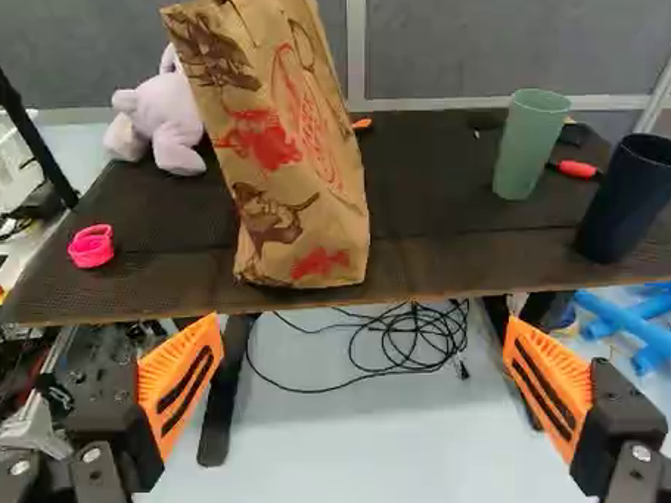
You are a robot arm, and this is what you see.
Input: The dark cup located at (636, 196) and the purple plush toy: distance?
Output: around 0.758 meters
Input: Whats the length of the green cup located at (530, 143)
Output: around 0.184 meters
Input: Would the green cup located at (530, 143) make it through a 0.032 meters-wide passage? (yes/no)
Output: no
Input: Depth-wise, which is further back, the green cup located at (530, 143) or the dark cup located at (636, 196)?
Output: the green cup
